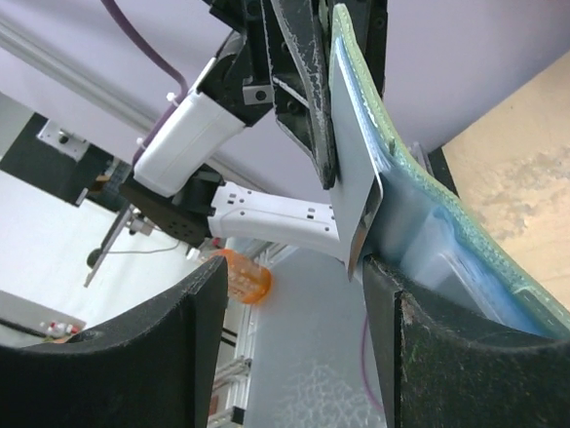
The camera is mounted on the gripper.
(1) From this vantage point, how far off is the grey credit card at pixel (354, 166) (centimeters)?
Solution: About 12.8 centimeters.
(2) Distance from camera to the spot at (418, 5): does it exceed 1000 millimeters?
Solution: No.
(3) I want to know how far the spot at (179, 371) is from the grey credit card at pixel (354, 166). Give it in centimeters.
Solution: About 8.1 centimeters.
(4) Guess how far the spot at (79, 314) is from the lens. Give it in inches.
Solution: About 100.6 inches.
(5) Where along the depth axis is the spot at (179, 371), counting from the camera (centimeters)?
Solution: About 8.9 centimeters.
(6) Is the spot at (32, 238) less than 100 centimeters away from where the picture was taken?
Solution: No.
